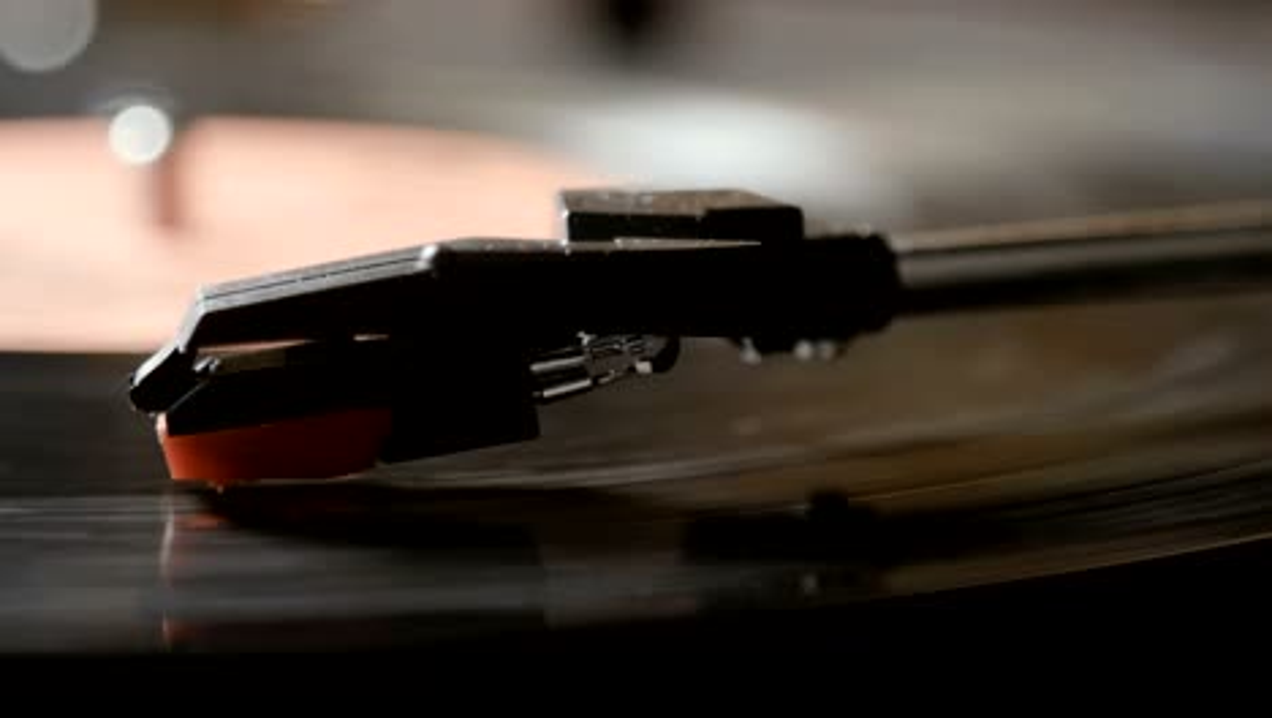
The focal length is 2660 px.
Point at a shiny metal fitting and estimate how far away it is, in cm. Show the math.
Pixel: (596, 363)
Edge pixels: (536, 382), (669, 344)
Span in the image = √((669 − 536)² + (382 − 344)²) = 138 px
Actual span ≈ 1.2 cm
Distance = focal length × actual span / span in the image = 2660 × 1.2 / 138 = 23.1 cm
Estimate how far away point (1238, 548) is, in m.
0.209
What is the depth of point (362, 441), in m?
0.224
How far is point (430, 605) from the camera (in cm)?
20.0
